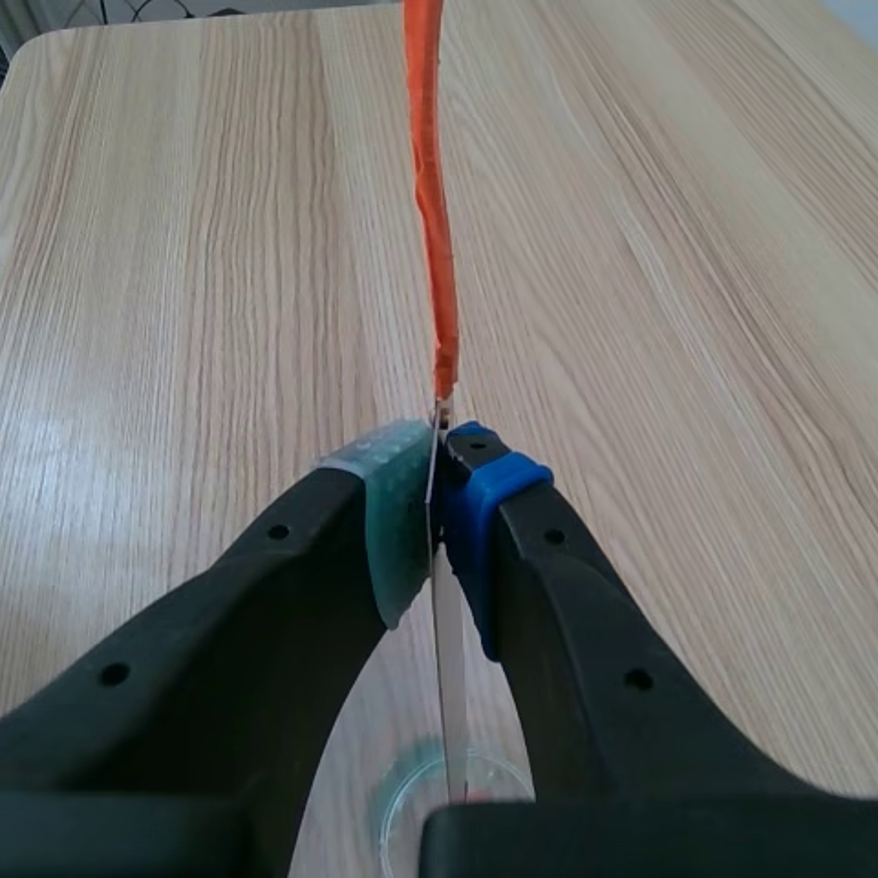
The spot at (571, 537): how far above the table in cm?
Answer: It's 15.8 cm up.
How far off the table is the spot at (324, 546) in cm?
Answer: Its height is 15.8 cm.
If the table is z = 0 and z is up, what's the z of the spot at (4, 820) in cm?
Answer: Its height is 18.7 cm.
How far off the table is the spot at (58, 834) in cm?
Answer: Its height is 18.8 cm.
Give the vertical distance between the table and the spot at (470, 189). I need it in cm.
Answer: It's 0.0 cm up.
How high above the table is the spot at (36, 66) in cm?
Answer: It's 0.0 cm up.
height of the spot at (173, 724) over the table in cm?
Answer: Its height is 17.2 cm.
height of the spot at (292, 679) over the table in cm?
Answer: It's 15.3 cm up.
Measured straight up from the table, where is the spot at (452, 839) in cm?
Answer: It's 18.9 cm up.
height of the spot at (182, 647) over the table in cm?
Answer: Its height is 17.1 cm.
